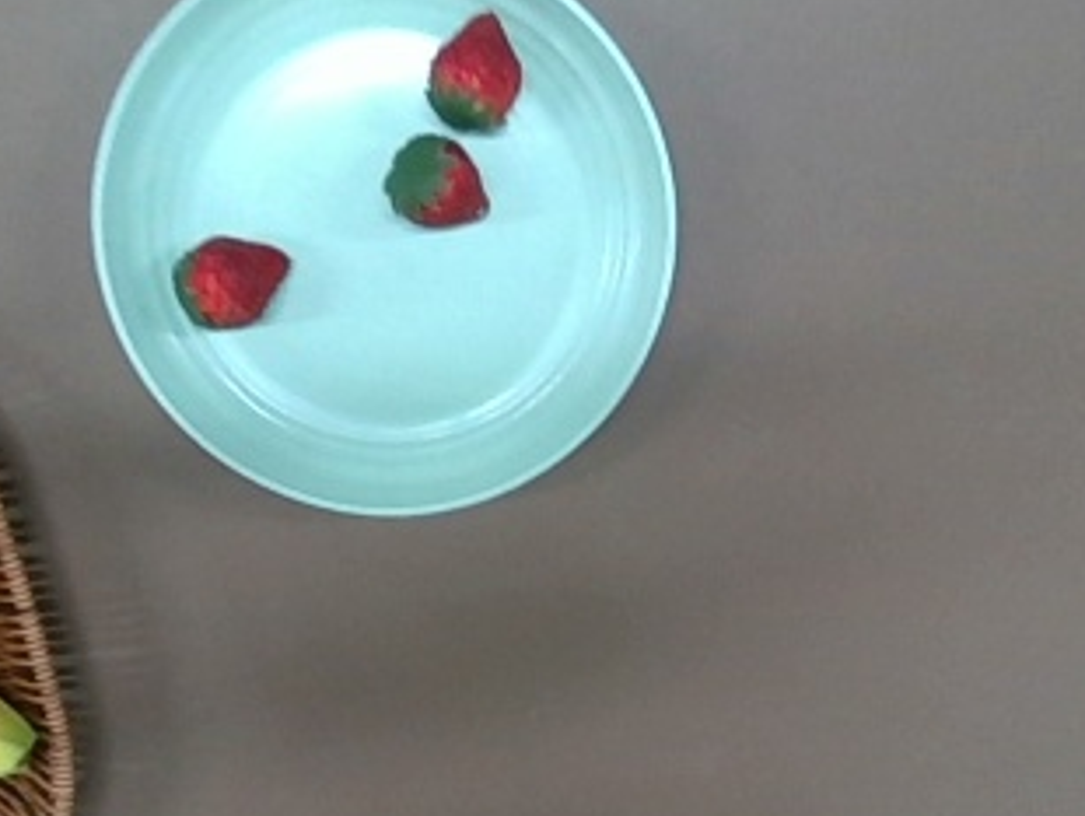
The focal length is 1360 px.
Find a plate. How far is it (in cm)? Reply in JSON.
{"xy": [421, 372], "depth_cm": 49.7}
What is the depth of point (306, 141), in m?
0.47
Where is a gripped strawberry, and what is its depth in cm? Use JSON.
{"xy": [435, 190], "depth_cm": 45.9}
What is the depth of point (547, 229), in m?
0.48
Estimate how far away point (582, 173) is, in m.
0.48
